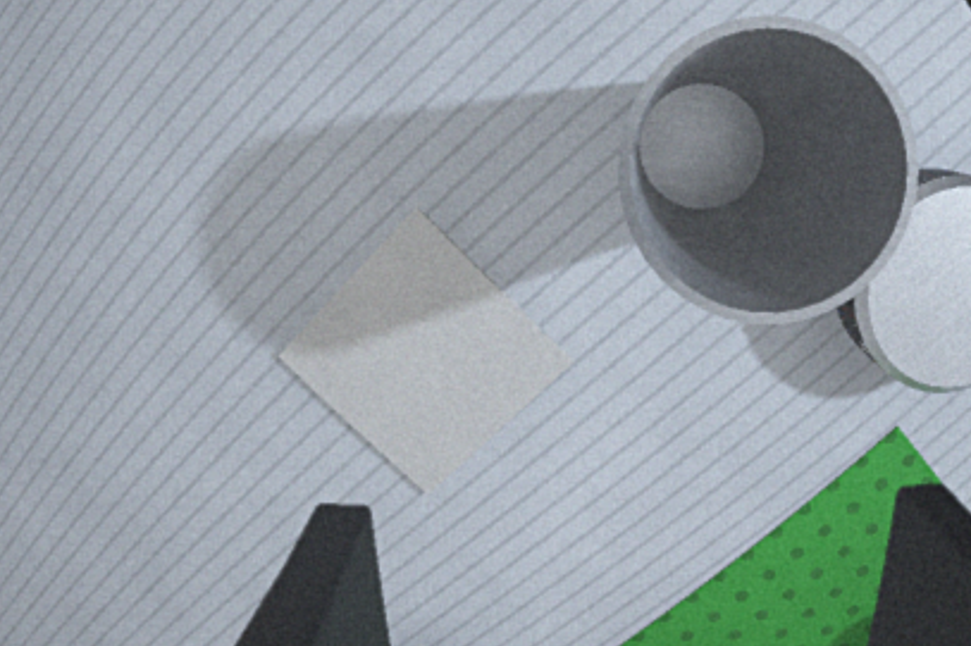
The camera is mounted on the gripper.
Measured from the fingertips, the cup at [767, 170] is 22.0 cm away.
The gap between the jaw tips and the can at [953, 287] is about 22.8 cm.
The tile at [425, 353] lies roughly 22.9 cm from the fingertips.
